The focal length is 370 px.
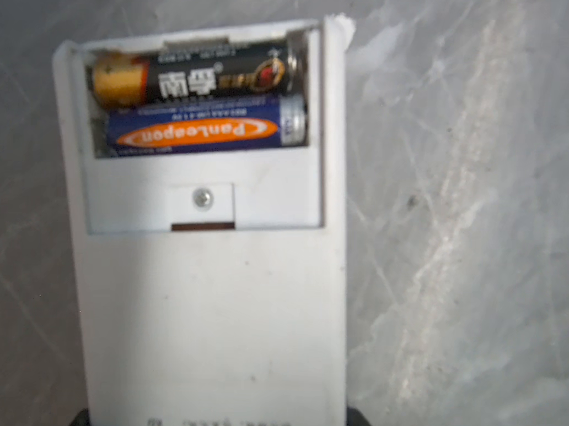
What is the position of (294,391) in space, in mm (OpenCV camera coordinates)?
(1, 34, 77)

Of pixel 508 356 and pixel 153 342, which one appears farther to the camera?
pixel 508 356

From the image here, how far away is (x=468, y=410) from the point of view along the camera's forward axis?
101mm

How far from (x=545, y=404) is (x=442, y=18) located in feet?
0.293

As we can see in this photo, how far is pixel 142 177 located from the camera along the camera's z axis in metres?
0.072

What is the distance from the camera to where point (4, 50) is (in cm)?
8.4

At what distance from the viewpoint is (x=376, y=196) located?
0.094m

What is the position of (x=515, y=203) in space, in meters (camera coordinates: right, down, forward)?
(0.051, -0.002, 0.096)

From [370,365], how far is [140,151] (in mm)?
75

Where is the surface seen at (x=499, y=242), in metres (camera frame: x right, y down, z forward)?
(0.049, 0.007, 0.097)

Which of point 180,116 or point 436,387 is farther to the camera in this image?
point 436,387

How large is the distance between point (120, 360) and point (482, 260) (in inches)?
3.38

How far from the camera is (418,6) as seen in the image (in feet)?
0.294

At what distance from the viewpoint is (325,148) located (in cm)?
7.4

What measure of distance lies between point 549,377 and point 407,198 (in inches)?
2.09

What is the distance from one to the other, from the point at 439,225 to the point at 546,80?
3.6cm

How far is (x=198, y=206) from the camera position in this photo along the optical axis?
0.240 feet

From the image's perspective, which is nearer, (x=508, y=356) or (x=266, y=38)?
(x=266, y=38)

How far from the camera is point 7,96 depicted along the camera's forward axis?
0.281 feet

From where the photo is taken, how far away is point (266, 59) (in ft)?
0.244

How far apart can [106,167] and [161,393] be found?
0.151 feet
